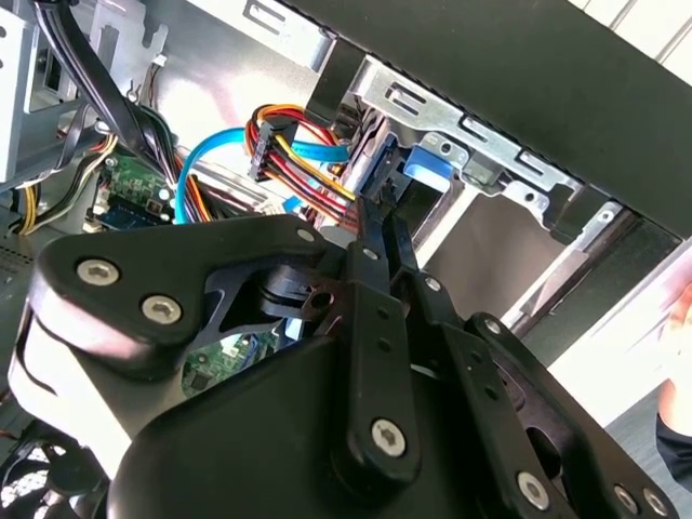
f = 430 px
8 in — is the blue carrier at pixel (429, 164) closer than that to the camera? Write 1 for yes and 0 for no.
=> 1
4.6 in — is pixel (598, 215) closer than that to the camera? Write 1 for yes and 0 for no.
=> 0
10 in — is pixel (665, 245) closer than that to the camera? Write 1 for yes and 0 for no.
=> 1
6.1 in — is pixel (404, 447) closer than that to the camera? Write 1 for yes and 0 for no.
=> 1
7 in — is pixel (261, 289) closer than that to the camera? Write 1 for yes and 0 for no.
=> 1
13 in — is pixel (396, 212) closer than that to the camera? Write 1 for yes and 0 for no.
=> 1
